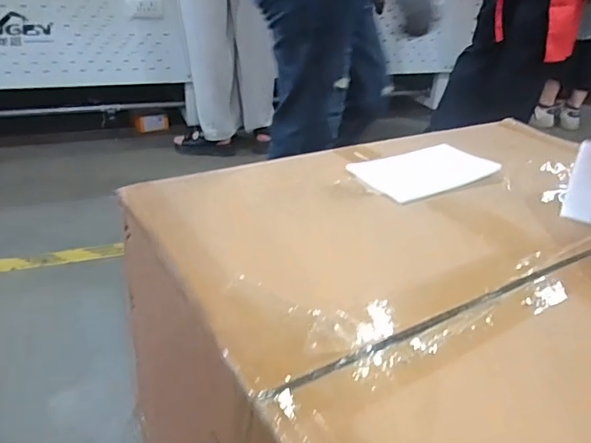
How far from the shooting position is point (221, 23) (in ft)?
6.045

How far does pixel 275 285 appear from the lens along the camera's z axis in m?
0.318

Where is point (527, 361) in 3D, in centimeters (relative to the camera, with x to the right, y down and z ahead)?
(13.4, 8.1, 28.2)

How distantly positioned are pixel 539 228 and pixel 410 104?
2.096 meters

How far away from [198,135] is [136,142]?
0.314 meters

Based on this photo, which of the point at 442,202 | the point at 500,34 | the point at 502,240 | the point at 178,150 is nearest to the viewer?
the point at 502,240

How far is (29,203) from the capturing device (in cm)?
214.9

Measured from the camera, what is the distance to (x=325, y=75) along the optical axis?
0.996m

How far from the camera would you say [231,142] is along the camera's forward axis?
2.062m

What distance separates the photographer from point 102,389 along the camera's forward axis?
3.323ft

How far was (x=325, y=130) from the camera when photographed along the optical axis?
1.088 metres

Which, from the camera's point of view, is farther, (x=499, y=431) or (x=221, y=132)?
(x=221, y=132)

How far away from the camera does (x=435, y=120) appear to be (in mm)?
2366

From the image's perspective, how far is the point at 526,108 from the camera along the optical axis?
1917 millimetres

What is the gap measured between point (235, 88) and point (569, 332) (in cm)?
183.2

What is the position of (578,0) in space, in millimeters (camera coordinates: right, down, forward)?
(964, -752, 1659)

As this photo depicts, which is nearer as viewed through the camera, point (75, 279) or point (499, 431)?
point (499, 431)

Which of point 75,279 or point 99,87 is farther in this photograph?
point 99,87

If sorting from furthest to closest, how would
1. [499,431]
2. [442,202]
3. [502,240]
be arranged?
1. [442,202]
2. [502,240]
3. [499,431]

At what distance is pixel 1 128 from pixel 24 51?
415 mm

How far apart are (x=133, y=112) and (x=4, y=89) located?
49.0cm

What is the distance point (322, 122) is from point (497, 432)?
888 mm

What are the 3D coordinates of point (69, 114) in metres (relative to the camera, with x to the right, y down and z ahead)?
(-0.958, -0.455, 2.071)
